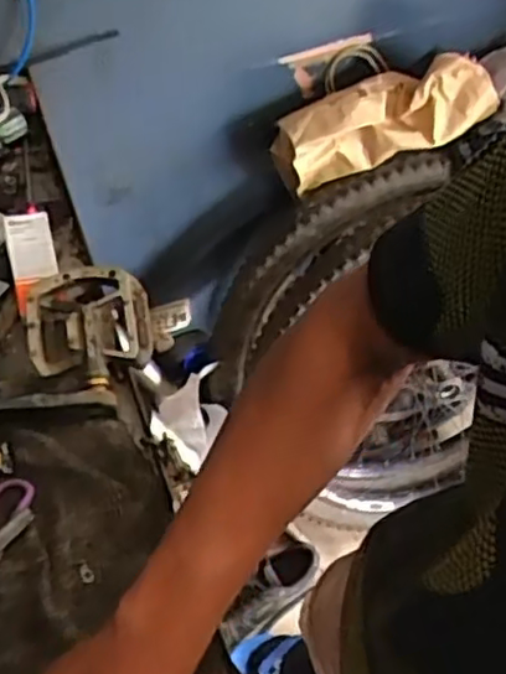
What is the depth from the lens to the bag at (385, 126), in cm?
107.6
